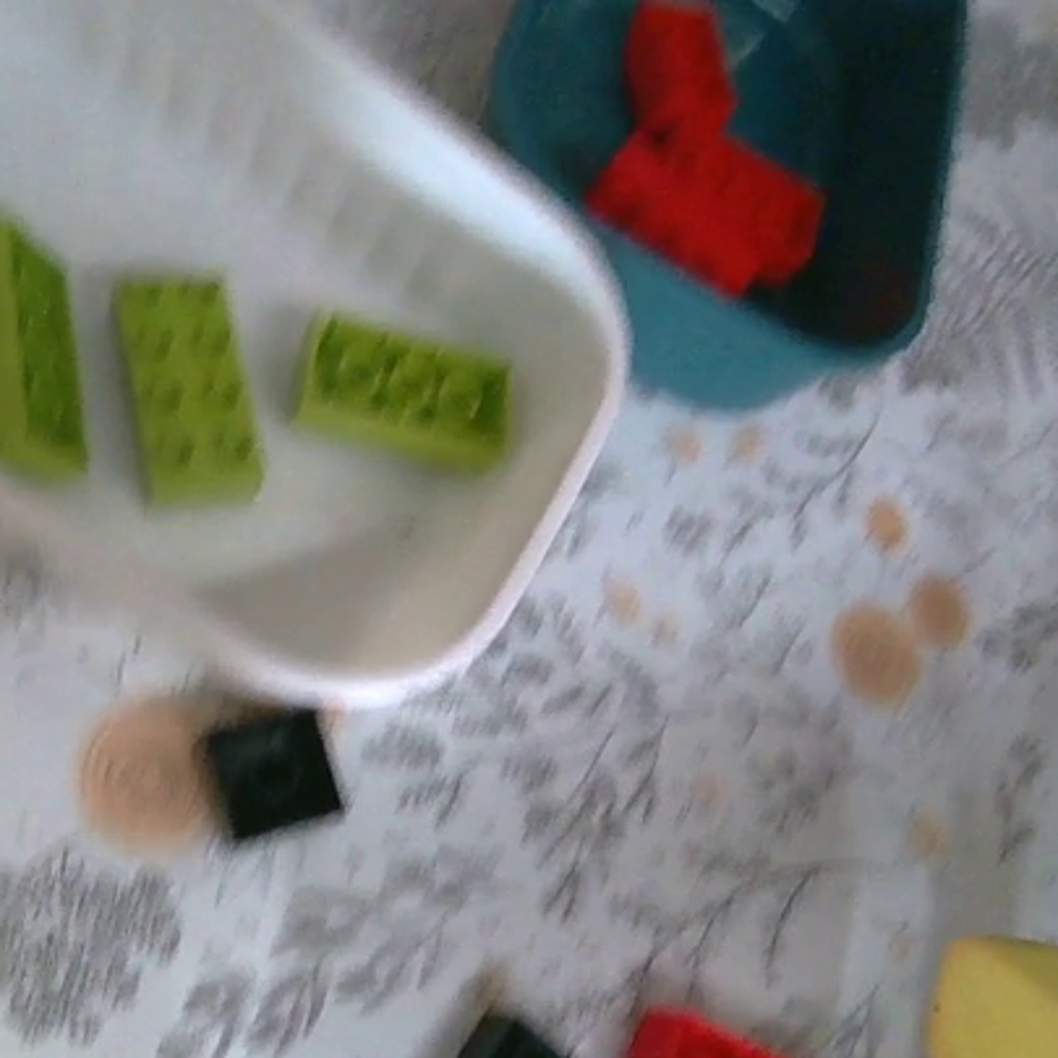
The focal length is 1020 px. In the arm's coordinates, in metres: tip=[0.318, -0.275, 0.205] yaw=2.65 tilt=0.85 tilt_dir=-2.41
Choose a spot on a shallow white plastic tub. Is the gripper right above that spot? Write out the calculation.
Shallow white plastic tub: pixel (150, 131)
Spot straight below the gripper: (157, 985)
Gap right in the image ≈ -0.023 m
Gap up in the image ≈ 0.254 m
Image right, in the arm's axes = (cos(yaw), sin(yaw)) = (cos(2.65), sin(2.65)) = (-0.882, 0.472)
Image up, in the arm's axes = (-sin(yaw), cos(yaw)) = (-0.472, -0.882)
Move = gap right × image right + gap up × image up = -0.023 × (-0.882, 0.472) + 0.254 × (-0.472, -0.882) = (-0.100, -0.235) m
Goal = tip + move = (0.318, -0.275) + (-0.100, -0.235) = (0.218, -0.510) m
Distance to move = √((-0.100)² + (-0.235)²) = 0.255 m
Lined up (within 0.02 m)? 0.255 ≥ 0.02, so no
